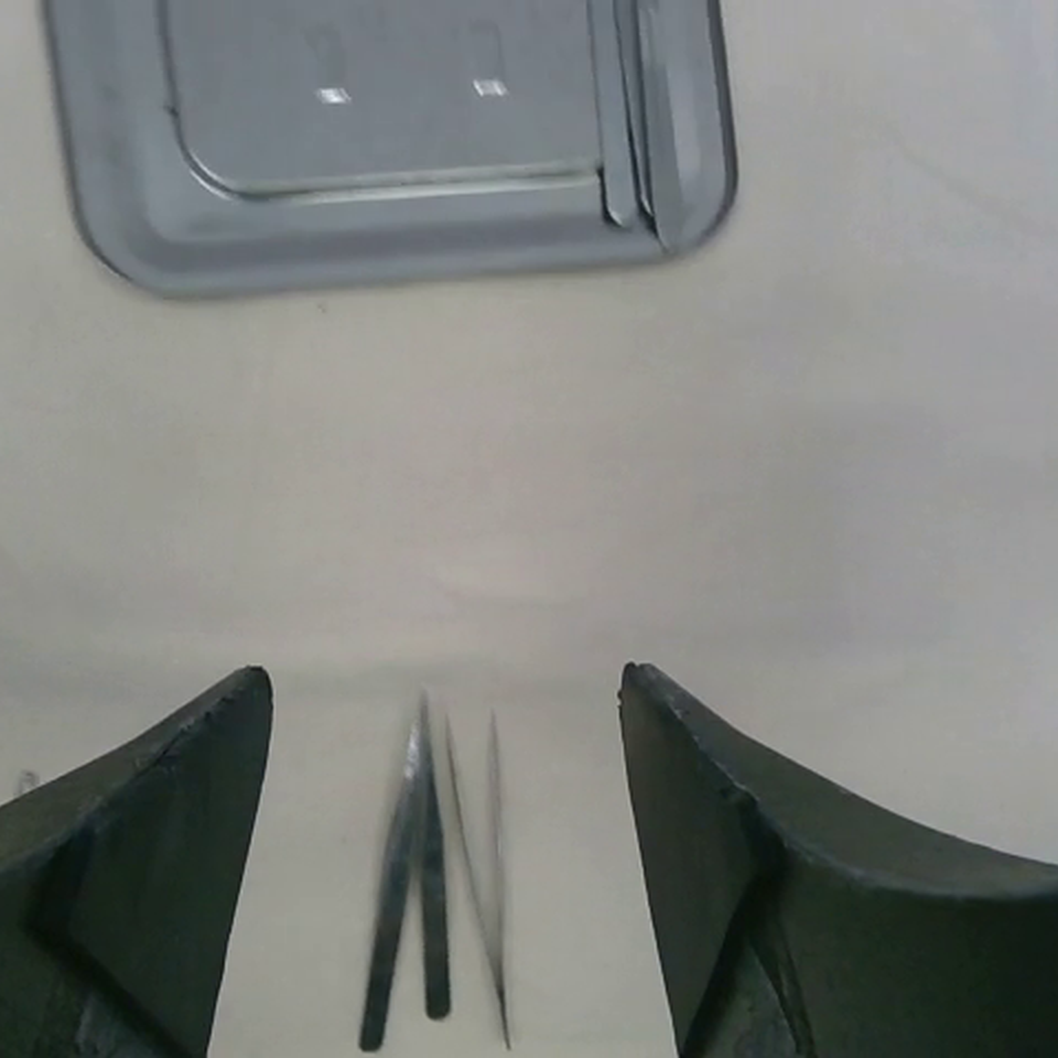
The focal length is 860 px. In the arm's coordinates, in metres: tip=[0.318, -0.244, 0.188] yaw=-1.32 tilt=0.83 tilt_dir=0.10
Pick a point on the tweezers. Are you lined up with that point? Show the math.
Tweezers: pixel (415, 849)
Spot straight below the gripper: (387, 588)
Gap right in the image ≈ 0.012 m
Gap up in the image ≈ -0.100 m
Image right, in the arm's axes = (cos(yaw), sin(yaw)) = (cos(-1.32), sin(-1.32)) = (0.248, -0.969)
Image up, in the arm's axes = (-sin(yaw), cos(yaw)) = (0.969, 0.248)
Move = gap right × image right + gap up × image up = 0.012 × (0.248, -0.969) + (-0.100) × (0.969, 0.248) = (-0.094, -0.036) m
New position = tip + move = (0.318, -0.244) + (-0.094, -0.036) = (0.224, -0.280) m
Distance to move = √((-0.094)² + (-0.036)²) = 0.101 m
Lined up (within 0.02 m)? 0.101 ≥ 0.02, so no
